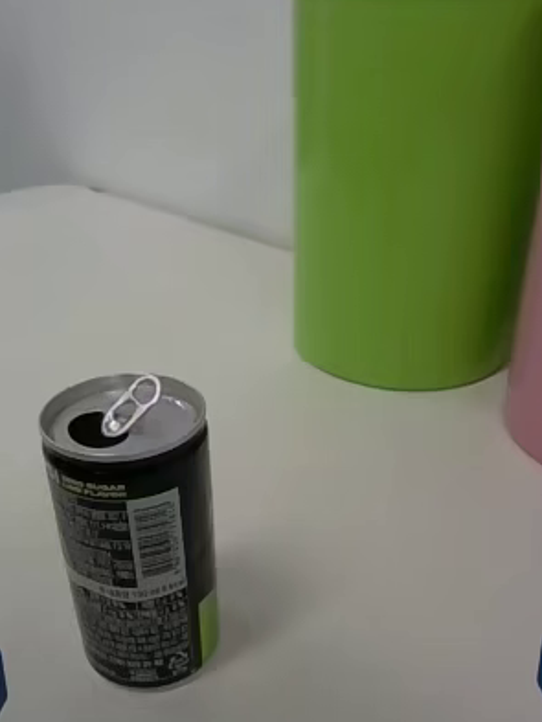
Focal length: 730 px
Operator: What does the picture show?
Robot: An opened dark drink can stands on a white surface, with a green cylindrical object and part of a pink one behind it.
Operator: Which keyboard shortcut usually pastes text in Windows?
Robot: Ctrl+V
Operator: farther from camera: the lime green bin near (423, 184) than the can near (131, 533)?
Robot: Yes.
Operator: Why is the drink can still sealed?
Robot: It isn't sealed; its top is open and the pull tab is raised.
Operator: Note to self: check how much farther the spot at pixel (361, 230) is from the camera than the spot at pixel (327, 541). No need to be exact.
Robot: 96mm.
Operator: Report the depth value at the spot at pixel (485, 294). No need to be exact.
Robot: 431mm.
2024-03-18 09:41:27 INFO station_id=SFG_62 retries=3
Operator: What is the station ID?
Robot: SFG_62
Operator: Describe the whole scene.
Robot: A dark can with a silver top, a barcode and small printed text stands on a white surface at the lower left. A large, smooth green cylinder is at the upper right, with a pink object partly visible at the right edge. Behind them is a plain pale wall.
